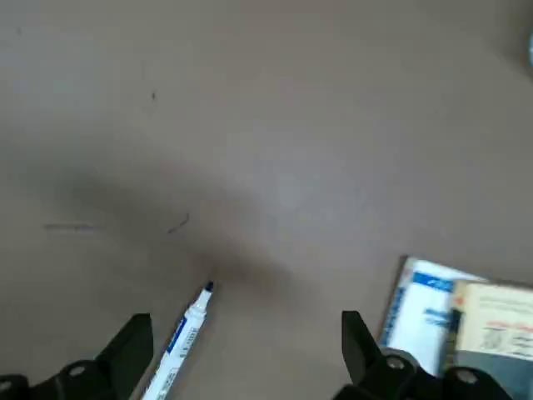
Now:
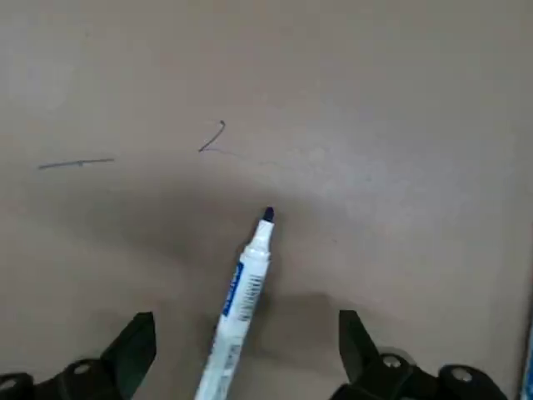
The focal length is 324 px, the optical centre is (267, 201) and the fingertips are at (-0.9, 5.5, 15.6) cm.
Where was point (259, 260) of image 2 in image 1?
[197, 317]
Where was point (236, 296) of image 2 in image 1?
[177, 340]
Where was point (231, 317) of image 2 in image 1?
[172, 354]
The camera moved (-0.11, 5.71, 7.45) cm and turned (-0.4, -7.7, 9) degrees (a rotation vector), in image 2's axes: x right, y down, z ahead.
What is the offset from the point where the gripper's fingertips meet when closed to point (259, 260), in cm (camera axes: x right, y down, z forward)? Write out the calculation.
Same point in image 1: (197, 317)
Lens distortion: small
Without the rotation = (197, 317) rotated by (0.4, 7.7, -9) degrees = (260, 319)
Shift in y = 319 − 260 = 59 px
Pixels from centre = 319 − 201 = 118 px
Depth = (focal length × move down − pixels from centre × move ahead) ÷ shift = (324 × 5.71 − 118 × 7.45) ÷ 59 = (1850.04 − 879.1) ÷ 59 = 970.94 ÷ 59 = 16.5 cm
Right of the camera = (x − centre x) × depth ÷ focal length = (259 − 267) × 16.5 ÷ 324 = -0.4 cm
Down from the camera = (y − centre y) × depth ÷ focal length = (260 − 201) × 16.5 ÷ 324 = 3.0 cm
Offset = (right, down, depth) − fingertips = (-0.4, 3.0, 16.5) − (-0.9, 5.5, 15.6) = (0.5, -2.5, 0.9) cm
If I closed now, would that point be between the fingertips? no
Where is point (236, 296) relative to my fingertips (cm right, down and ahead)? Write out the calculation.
Same point in image 1: (177, 340)
Lens distortion: small
Without the rotation = (177, 340) rotated by (0.4, 7.7, -9) degrees = (244, 343)
Shift in y = 343 − 296 = 47 px
Pixels from centre = 343 − 201 = 142 px
Depth = (focal length × move down − pixels from centre × move ahead) ÷ shift = (324 × 5.71 − 142 × 7.45) ÷ 47 = (1850.04 − 1057.9) ÷ 47 = 792.14 ÷ 47 = 16.9 cm
Right of the camera = (x − centre x) × depth ÷ focal length = (236 − 267) × 16.9 ÷ 324 = -1.6 cm
Down from the camera = (y − centre y) × depth ÷ focal length = (296 − 201) × 16.9 ÷ 324 = 5.0 cm
Offset = (right, down, depth) − fingertips = (-1.6, 5.0, 16.9) − (-0.9, 5.5, 15.6) = (-0.7, -0.5, 1.3) cm
If I closed now, would that point be between the fingertips? maybe
